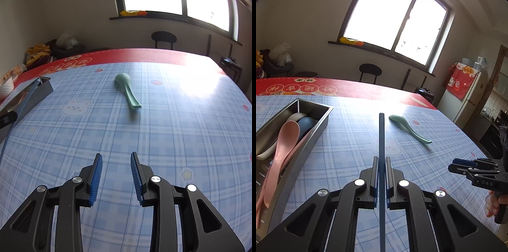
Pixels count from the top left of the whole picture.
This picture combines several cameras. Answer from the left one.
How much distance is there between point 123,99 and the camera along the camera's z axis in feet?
0.741

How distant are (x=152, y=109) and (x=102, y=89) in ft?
0.399

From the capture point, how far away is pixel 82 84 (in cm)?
28.3

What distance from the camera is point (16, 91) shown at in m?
0.367

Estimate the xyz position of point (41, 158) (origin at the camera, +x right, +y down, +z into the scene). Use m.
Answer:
(-0.134, 0.052, 0.152)

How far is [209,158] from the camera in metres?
0.135

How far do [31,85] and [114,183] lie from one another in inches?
14.68

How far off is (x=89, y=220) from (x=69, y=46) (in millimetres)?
1241

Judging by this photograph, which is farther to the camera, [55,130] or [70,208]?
[55,130]

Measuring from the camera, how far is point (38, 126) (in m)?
0.200

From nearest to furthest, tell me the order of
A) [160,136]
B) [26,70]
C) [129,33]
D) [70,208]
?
[70,208] → [160,136] → [26,70] → [129,33]

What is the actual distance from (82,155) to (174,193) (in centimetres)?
12.8

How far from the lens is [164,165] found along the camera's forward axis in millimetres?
139

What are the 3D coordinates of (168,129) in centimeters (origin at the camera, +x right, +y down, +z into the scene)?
(6.4, 0.5, 17.3)

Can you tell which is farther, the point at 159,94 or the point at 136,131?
the point at 159,94

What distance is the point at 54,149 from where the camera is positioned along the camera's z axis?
16.2 centimetres

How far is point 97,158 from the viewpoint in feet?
0.346
